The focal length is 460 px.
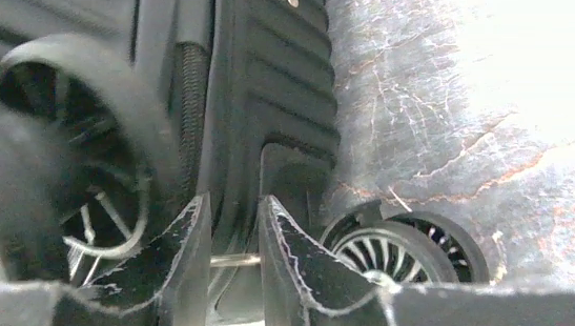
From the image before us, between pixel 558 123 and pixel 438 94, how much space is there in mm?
55

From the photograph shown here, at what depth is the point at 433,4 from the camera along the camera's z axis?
245 millimetres

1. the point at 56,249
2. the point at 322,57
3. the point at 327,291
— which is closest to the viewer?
the point at 327,291

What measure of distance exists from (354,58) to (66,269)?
0.21m

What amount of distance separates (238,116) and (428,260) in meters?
0.09

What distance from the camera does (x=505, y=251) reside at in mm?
193

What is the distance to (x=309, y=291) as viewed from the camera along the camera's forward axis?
3.16 inches

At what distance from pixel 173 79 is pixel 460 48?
140 millimetres

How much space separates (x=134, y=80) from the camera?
4.87 inches

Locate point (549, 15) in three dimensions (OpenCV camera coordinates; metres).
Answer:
(0.111, -0.063, 0.204)

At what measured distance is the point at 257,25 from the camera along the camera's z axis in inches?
8.63

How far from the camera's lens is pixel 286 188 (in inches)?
8.26

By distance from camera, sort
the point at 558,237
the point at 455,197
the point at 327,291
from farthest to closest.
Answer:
the point at 455,197 > the point at 558,237 > the point at 327,291

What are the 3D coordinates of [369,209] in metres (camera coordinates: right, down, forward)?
(0.033, 0.019, 0.193)

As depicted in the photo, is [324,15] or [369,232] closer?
[369,232]

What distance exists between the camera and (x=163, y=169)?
12.7cm

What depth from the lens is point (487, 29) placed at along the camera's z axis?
221mm

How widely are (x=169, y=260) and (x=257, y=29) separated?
15.2 centimetres

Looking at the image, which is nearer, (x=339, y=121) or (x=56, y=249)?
(x=56, y=249)

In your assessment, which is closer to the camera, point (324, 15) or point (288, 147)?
point (288, 147)

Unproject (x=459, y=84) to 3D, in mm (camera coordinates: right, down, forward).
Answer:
(81, -37, 224)

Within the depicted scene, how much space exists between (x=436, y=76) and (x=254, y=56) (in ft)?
0.30

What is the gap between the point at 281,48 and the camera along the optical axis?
23.2 cm
